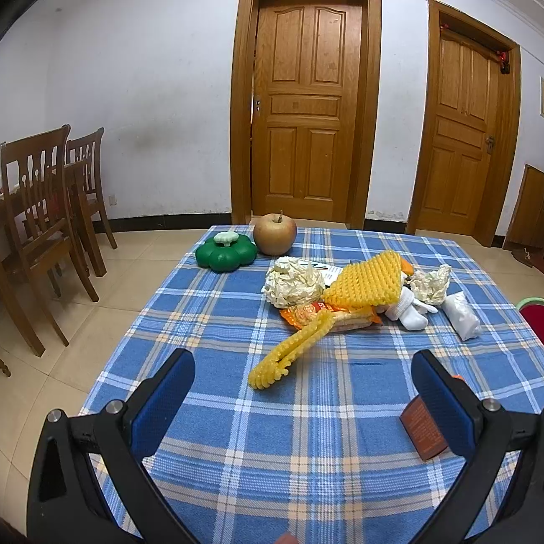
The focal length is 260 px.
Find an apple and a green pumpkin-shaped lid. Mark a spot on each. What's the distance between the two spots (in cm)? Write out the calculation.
Apple: pixel (275, 233), depth ≈ 38.3 cm
Green pumpkin-shaped lid: pixel (226, 252), depth ≈ 36.1 cm
Difference in the image plane ≈ 7.6 cm
Depth difference = 38.3 - 36.1 = 2.2 cm
Distance = √(difference in the image plane² + depth difference²) = √(7.6² + 2.2²) = 7.9 cm
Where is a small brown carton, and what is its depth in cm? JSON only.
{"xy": [423, 435], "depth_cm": 15.0}
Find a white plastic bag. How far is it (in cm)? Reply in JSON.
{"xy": [460, 314], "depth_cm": 26.8}
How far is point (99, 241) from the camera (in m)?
1.687
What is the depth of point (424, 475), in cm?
13.5
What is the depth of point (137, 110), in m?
1.309
